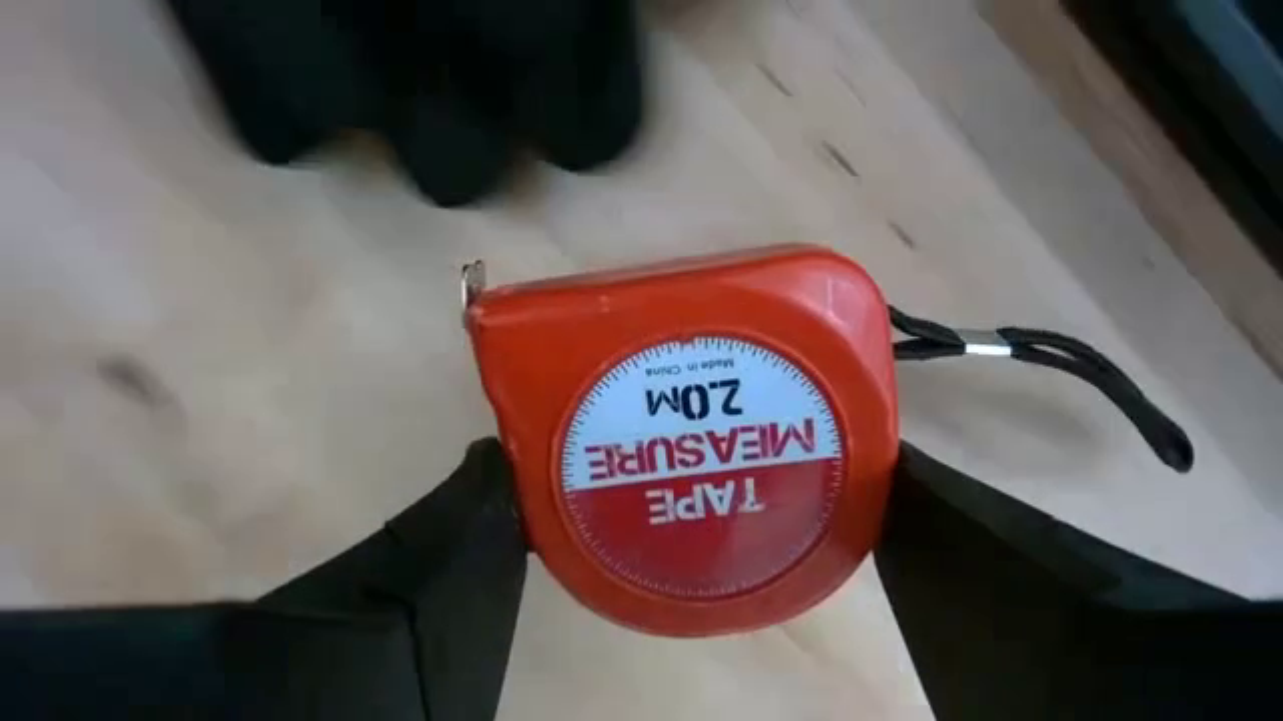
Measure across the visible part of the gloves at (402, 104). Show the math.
Real size ≈ 8.2 cm
Opposite edges: (221, 104), (642, 104)
Size in pixels = 642 − 221 = 421 px
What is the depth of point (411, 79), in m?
0.114
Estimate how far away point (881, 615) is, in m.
0.153
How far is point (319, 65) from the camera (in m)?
0.108
